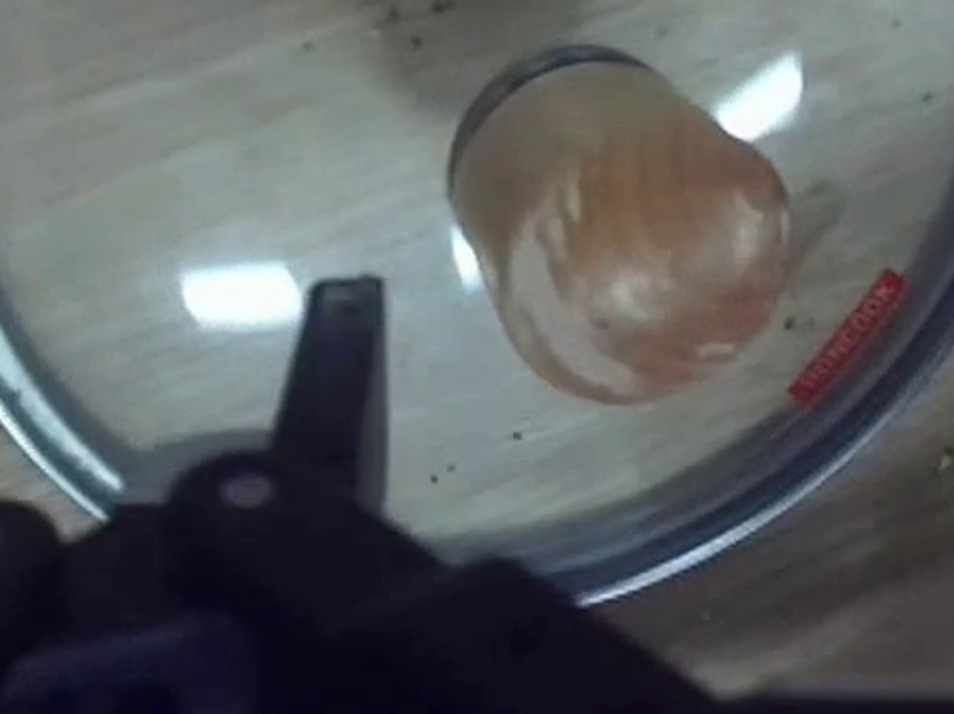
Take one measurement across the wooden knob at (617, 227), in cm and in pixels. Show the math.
True size ~ 3.6 cm
Edge pixels: (486, 285), (769, 162)
Size in the image = sqrt((769 - 486)**2 + (285 - 162)**2) = 309 px
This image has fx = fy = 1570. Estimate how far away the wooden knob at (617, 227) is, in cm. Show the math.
Distance from the camera = focal length * true size / size in the image = 1570 * 3.6 / 309 = 18.3 cm
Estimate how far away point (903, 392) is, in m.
0.266
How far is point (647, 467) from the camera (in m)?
0.262
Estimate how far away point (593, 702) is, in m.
0.086
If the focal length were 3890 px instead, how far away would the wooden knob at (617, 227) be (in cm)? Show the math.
Distance from the camera = focal length * true size / size in the image = 3890 * 3.6 / 309 = 45.3 cm
